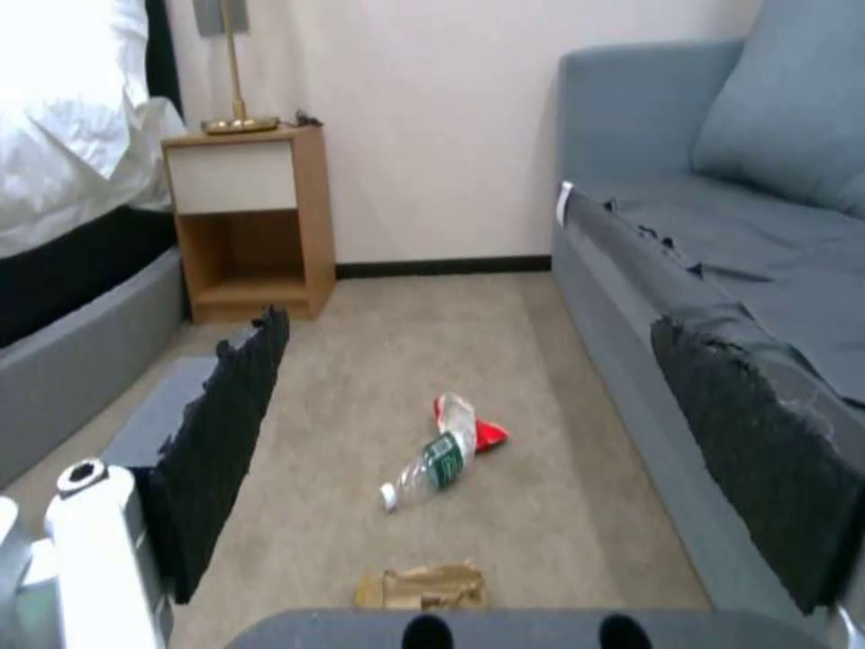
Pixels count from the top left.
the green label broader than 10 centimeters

No

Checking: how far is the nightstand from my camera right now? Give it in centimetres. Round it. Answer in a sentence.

Its depth is about 129 centimeters.

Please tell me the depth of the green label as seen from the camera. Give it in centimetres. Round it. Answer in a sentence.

It's 77 centimeters away.

